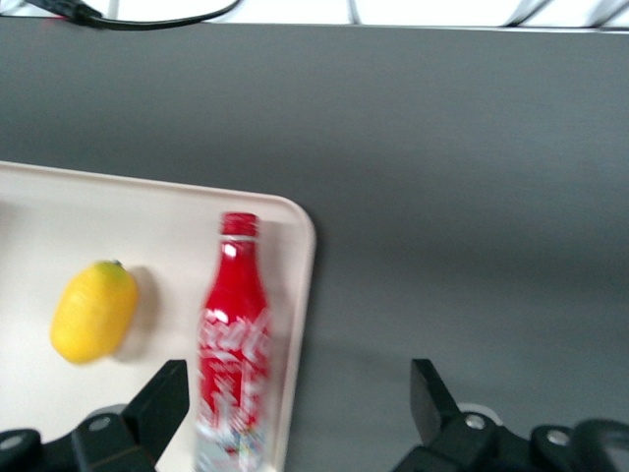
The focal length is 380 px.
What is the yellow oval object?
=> Lemon
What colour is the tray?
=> Off-white
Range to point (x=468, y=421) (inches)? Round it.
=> about 4 in
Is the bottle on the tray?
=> Yes, it is.
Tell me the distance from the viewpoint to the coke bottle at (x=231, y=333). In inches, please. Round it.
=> about 10 in
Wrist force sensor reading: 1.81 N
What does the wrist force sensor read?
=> 1.81 N
